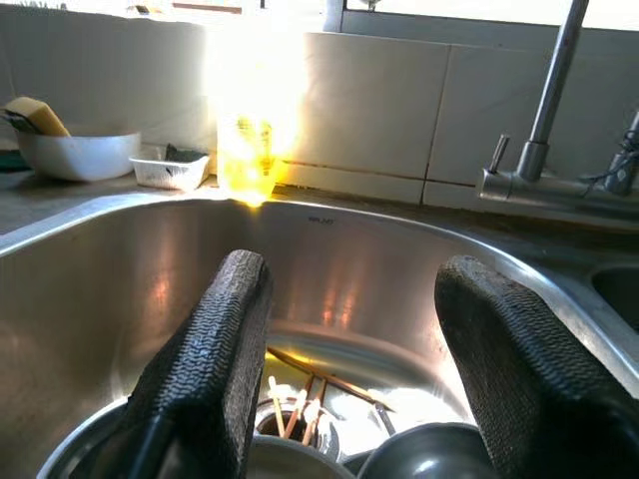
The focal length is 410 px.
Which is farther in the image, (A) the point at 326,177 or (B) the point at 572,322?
(A) the point at 326,177

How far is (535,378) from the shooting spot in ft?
0.20

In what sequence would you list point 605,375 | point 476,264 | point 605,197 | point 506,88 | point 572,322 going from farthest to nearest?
point 506,88
point 605,197
point 572,322
point 476,264
point 605,375

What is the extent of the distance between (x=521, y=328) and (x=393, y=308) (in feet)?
1.45

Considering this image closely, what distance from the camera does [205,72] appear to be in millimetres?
522

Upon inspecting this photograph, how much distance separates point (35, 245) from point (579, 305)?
17.33 inches

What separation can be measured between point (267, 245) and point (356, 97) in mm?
215

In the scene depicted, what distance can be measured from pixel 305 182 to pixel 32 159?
0.32 metres

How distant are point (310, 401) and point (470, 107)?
39.5 centimetres

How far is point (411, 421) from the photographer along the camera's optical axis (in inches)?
17.87

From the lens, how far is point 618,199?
14.78 inches

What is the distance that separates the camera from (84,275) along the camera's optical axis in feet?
1.25

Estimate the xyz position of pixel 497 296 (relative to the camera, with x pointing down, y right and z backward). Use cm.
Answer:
(1.2, 3.4, -7.8)

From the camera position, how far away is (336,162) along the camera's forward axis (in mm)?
531

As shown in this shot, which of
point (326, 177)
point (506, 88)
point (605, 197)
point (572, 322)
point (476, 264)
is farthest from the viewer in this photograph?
point (326, 177)

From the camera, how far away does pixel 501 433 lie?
0.07 meters

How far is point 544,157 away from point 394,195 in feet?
0.63

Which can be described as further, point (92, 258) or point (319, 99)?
point (319, 99)

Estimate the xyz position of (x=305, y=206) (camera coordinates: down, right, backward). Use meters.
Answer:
(-0.034, -0.019, -0.496)

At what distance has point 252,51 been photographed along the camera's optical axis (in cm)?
50.4

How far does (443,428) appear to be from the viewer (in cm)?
32.7

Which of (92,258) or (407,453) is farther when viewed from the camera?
(92,258)

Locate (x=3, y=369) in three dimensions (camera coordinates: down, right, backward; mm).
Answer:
(105, -245, -312)
